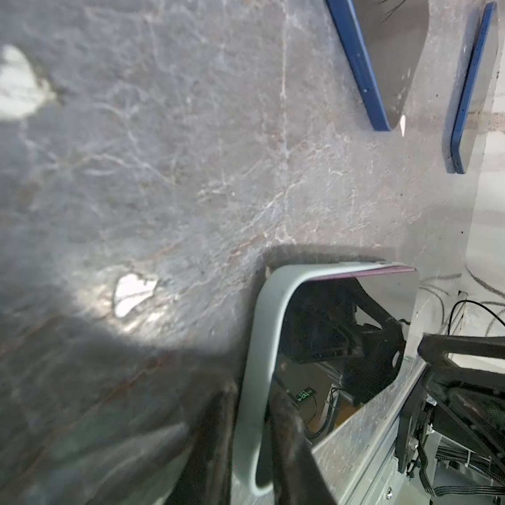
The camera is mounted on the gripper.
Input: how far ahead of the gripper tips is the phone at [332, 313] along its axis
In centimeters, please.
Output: 2.8
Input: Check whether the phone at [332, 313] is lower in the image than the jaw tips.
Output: no
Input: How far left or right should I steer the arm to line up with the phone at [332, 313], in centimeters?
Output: right: 3.4
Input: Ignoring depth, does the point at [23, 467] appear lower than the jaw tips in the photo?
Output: yes
